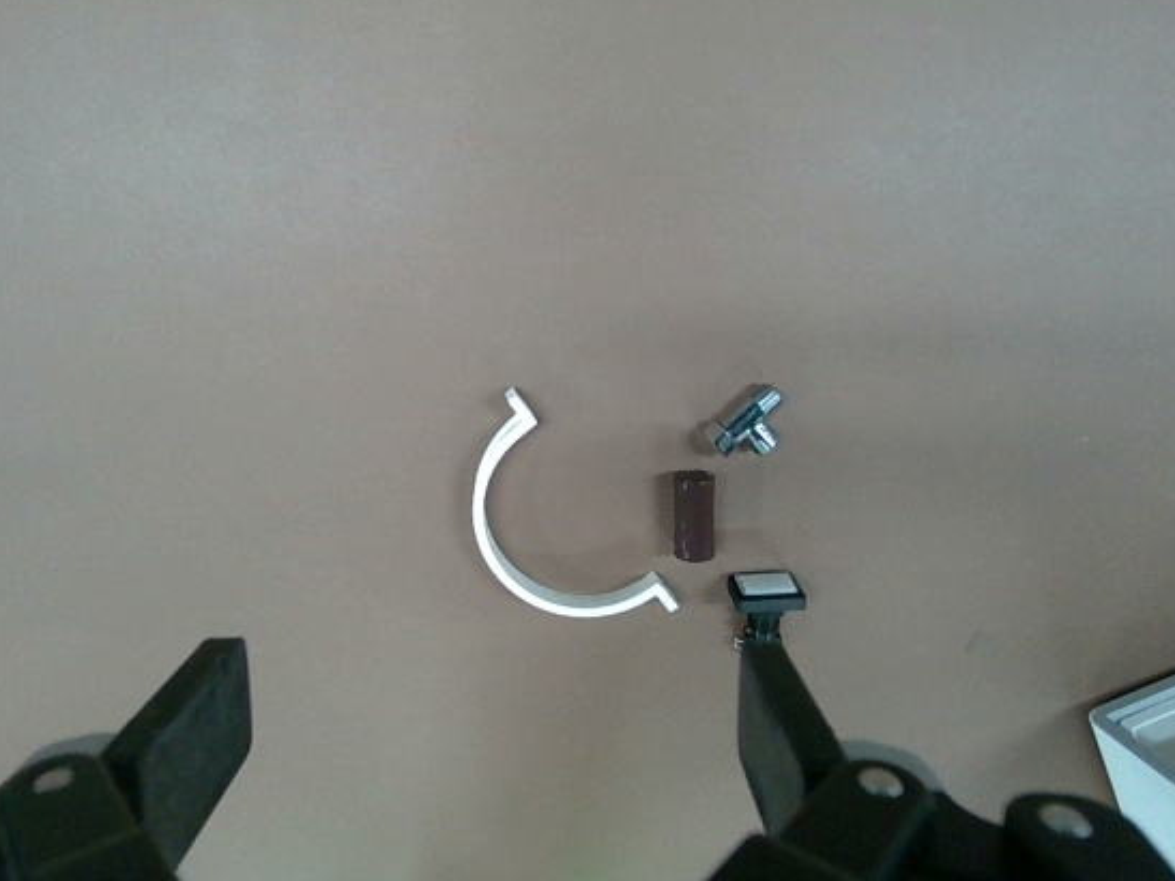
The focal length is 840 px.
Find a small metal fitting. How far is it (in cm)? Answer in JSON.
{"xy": [742, 424], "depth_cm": 58.7}
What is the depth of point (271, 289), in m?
0.573
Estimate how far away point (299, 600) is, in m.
0.611
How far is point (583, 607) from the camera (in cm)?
60.8
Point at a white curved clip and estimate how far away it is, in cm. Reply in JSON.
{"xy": [647, 589], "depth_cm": 60.8}
